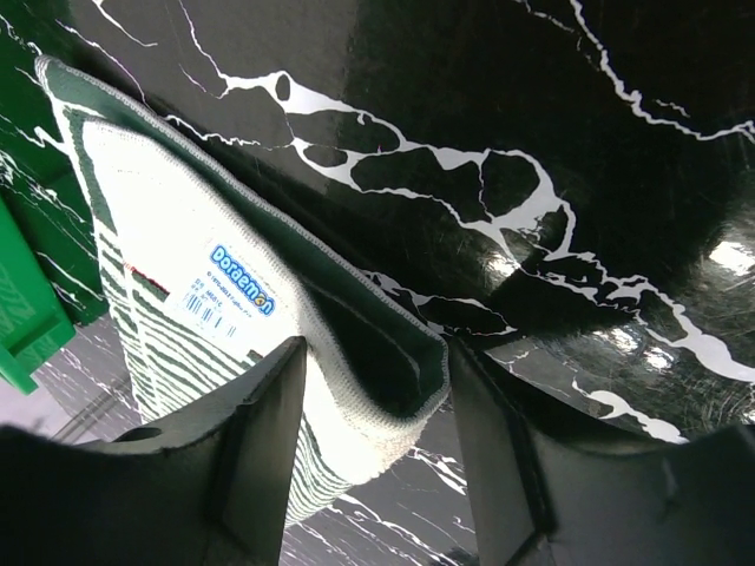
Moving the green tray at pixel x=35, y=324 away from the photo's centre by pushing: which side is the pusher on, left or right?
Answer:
right
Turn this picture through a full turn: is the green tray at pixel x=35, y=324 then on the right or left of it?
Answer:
left
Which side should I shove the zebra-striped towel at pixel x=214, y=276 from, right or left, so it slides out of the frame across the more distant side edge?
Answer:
left
